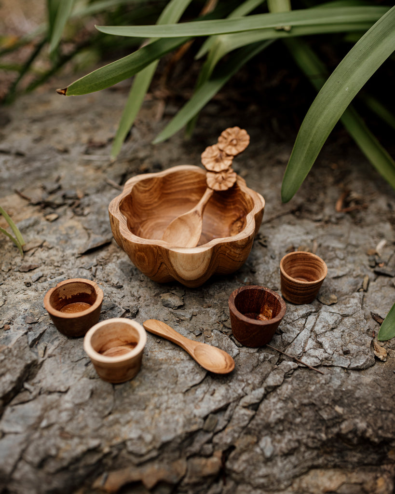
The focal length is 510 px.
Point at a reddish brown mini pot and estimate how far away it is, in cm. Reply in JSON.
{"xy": [255, 314], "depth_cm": 47.7}
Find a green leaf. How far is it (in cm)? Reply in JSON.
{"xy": [250, 22], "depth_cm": 53.1}
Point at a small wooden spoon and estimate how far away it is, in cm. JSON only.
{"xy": [194, 348], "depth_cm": 43.8}
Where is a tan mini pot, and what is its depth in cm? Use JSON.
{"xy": [116, 349], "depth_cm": 43.0}
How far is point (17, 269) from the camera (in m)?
0.51
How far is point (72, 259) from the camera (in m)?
0.53
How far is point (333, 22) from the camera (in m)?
0.55
